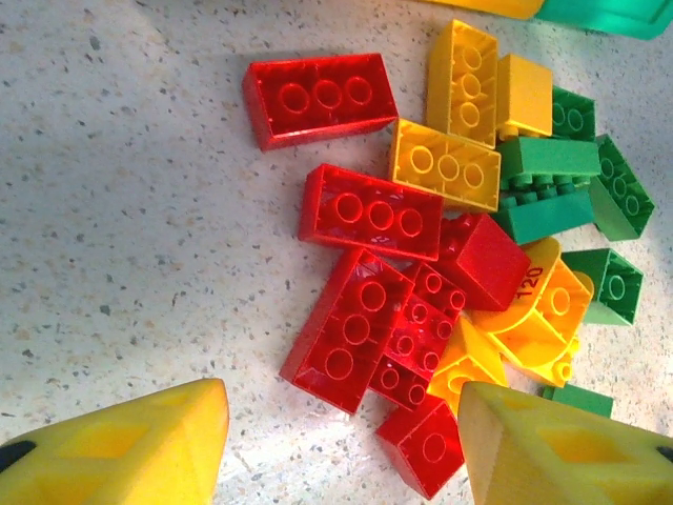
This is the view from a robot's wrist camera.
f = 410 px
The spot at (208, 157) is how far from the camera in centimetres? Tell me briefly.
The range from the camera to the spot at (208, 157) is 17.6 cm.
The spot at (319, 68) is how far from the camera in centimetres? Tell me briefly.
The range from the camera to the spot at (319, 68) is 18.0 cm.
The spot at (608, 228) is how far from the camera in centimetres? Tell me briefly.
The range from the camera to the spot at (608, 228) is 26.7 cm.
